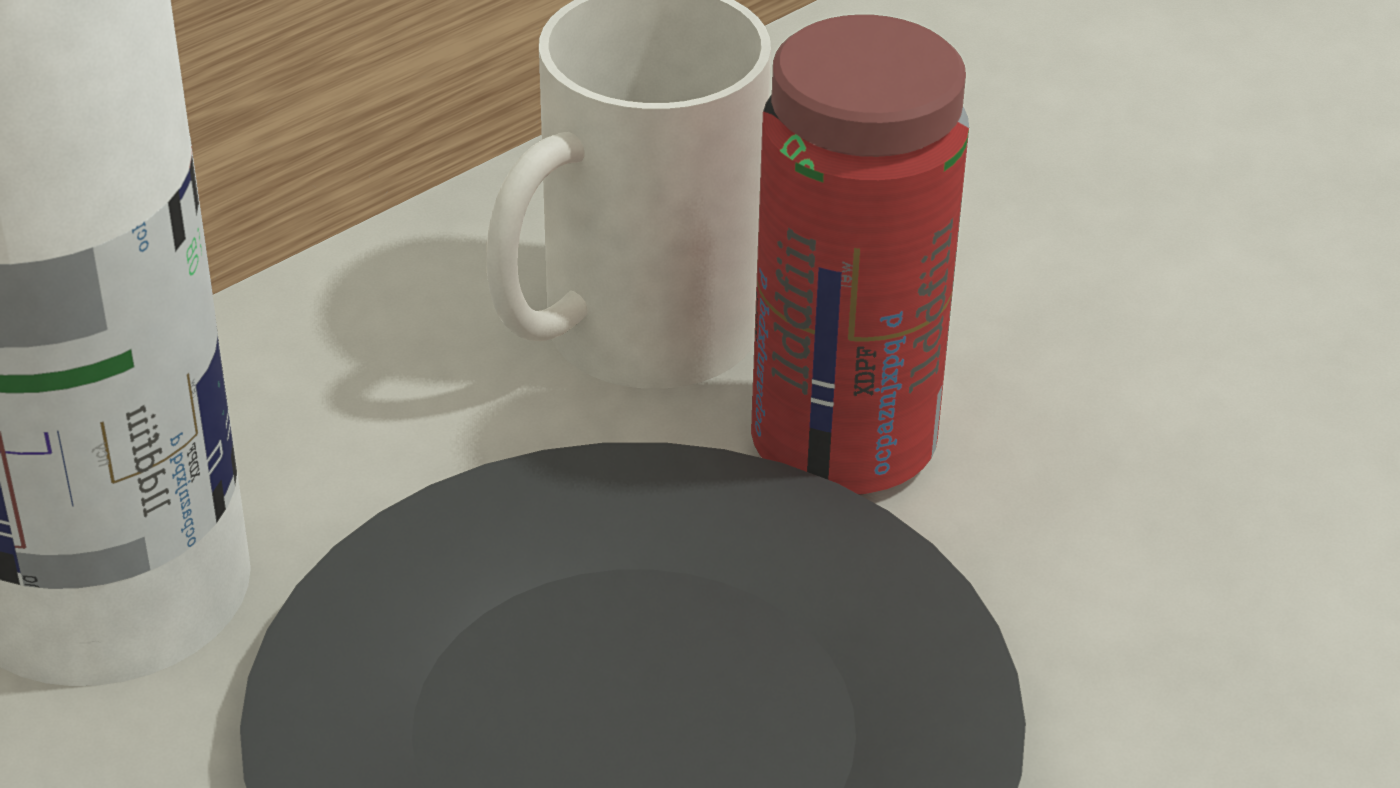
From where the picture was taken, the jar at <857, 248> is about 0.73 metres away.
In the comparison between the spot at pixel <221, 272> and the spot at pixel <517, 163>, the closer to the camera is the spot at pixel <517, 163>.
From the lens, the mug at <642, 190> is about 0.79 metres away.
From where the picture was taken, the spot at pixel <120, 335> is about 0.66 metres away.
